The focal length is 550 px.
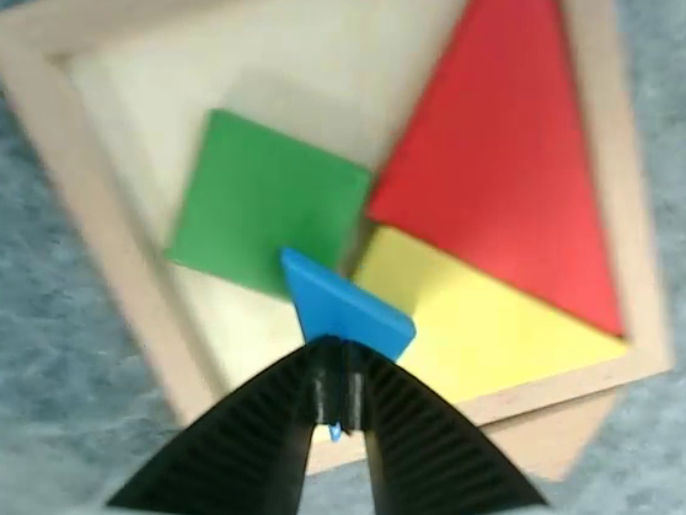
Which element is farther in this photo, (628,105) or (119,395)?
(119,395)

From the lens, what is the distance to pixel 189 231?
120 mm

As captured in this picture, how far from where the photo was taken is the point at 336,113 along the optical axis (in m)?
0.120

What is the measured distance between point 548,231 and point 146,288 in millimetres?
92

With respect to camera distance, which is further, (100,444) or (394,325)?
(100,444)

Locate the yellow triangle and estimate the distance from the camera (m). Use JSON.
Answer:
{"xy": [483, 333], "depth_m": 0.131}

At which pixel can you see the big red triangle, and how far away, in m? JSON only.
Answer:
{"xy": [509, 162], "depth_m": 0.118}

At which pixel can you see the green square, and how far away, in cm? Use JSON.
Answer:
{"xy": [267, 205], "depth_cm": 11.8}

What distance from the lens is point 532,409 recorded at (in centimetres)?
13.7

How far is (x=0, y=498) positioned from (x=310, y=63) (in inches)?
5.57

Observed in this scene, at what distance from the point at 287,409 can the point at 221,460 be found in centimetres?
1.5

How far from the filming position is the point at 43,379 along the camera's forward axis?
0.469 feet

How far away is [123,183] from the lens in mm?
124

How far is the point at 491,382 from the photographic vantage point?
0.444 ft

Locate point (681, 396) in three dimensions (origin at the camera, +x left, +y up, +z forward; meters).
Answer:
(-0.092, -0.038, 0.147)

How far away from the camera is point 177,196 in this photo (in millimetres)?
126

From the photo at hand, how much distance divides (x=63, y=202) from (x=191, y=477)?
7.5 cm

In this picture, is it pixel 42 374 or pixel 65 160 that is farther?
pixel 42 374

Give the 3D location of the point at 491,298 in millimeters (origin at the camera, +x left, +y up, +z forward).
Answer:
(-35, -9, 128)

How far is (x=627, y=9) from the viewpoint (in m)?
0.116
